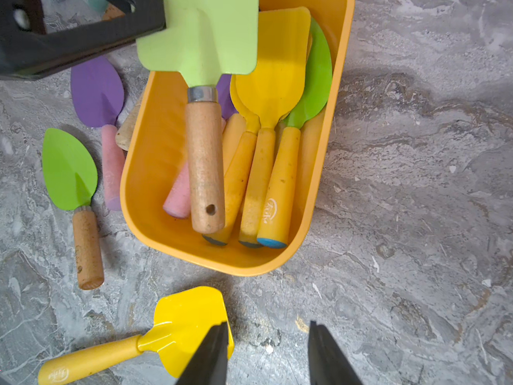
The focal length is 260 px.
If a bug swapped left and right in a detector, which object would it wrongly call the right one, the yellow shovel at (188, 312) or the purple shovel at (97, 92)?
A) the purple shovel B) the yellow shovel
A) the purple shovel
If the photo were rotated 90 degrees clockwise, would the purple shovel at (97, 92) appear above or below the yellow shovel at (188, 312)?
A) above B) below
A) above
